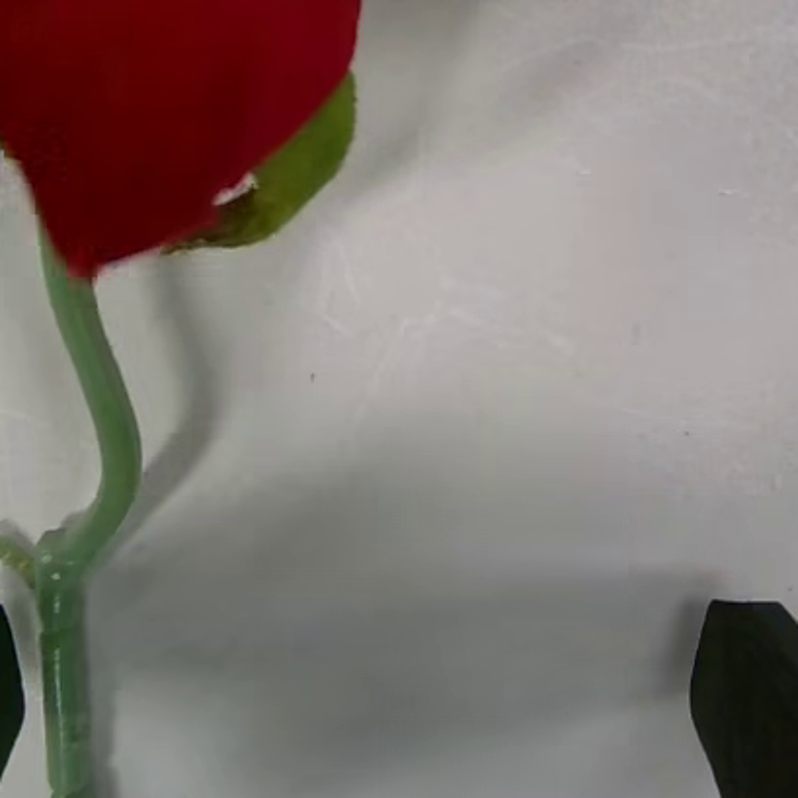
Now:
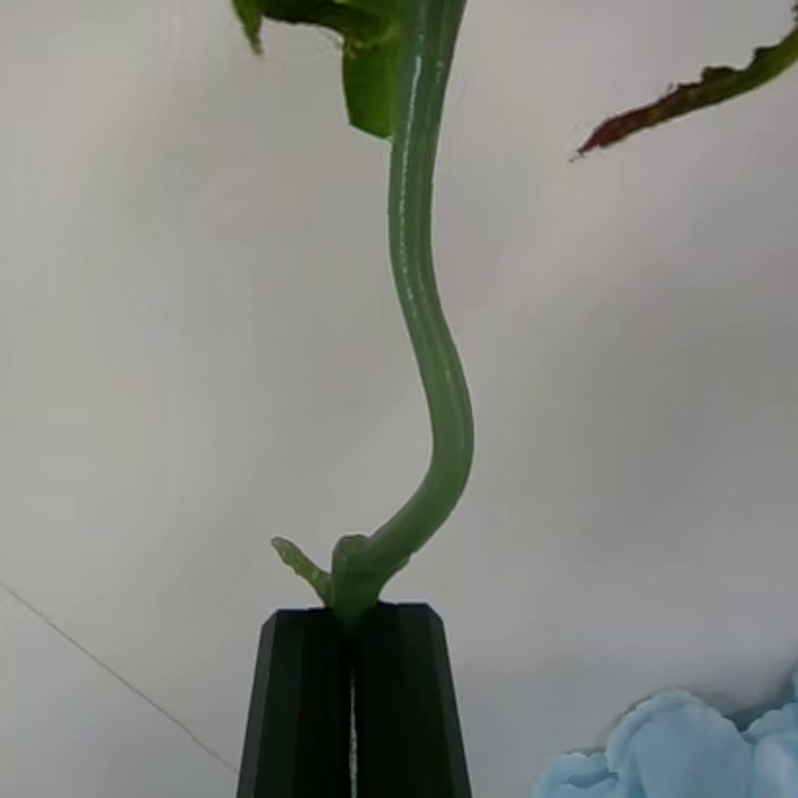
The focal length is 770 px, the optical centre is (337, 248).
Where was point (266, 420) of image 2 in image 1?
out of view
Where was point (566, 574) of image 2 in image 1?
out of view
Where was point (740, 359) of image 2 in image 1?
out of view
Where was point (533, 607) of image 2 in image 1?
out of view
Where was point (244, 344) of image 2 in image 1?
out of view
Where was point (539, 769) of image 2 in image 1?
out of view
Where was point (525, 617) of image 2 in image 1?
out of view
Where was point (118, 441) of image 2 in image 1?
out of view
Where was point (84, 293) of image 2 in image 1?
out of view
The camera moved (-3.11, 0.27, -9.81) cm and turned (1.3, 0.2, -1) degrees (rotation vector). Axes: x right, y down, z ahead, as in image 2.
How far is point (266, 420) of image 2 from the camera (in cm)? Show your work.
In image 1: out of view, so can't triangulate
Depth ≈ 20.2 cm
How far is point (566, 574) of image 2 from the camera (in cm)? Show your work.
In image 1: out of view, so can't triangulate
Depth ≈ 20.9 cm
